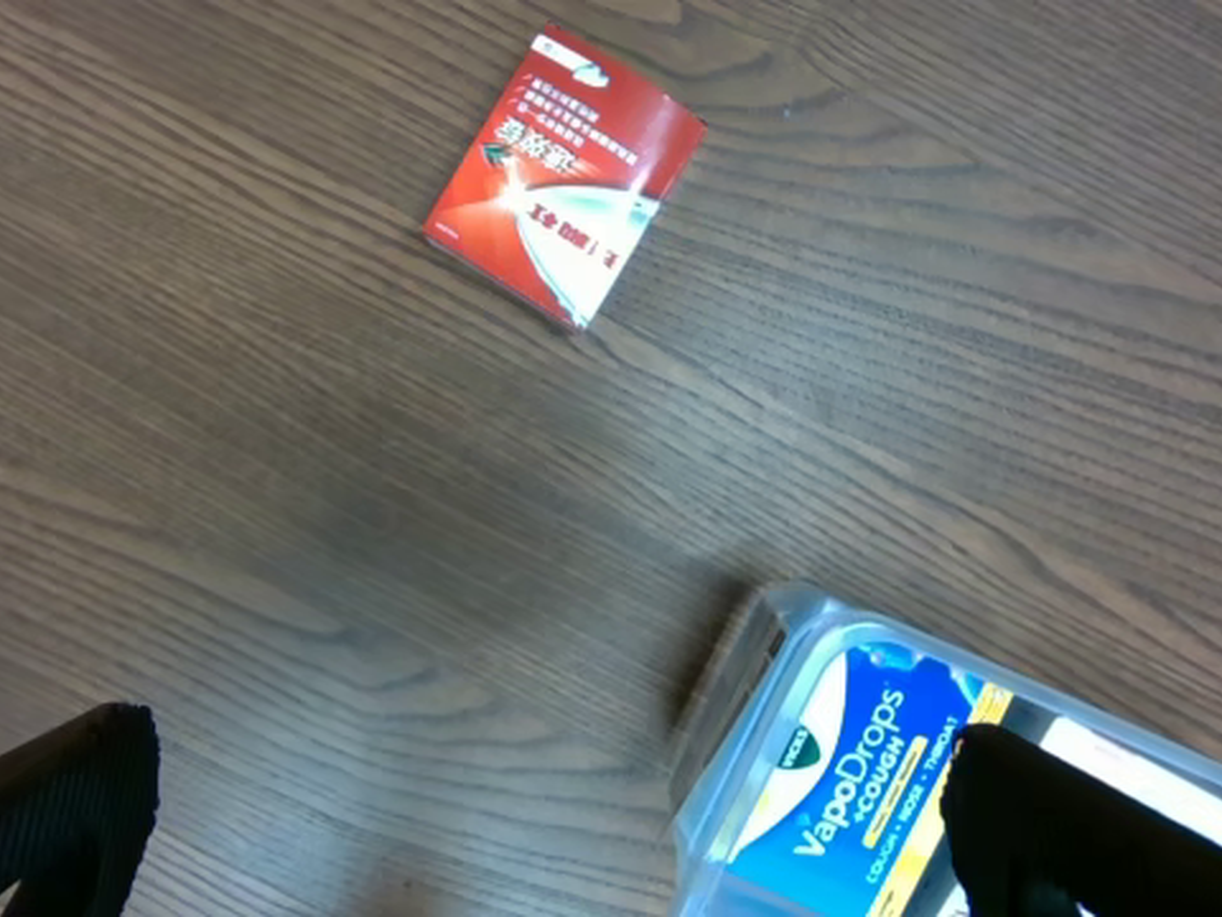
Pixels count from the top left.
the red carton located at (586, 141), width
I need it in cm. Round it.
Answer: Around 7 centimetres, I'd say.
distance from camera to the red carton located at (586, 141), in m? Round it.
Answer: It's roughly 0.29 metres from the lens.
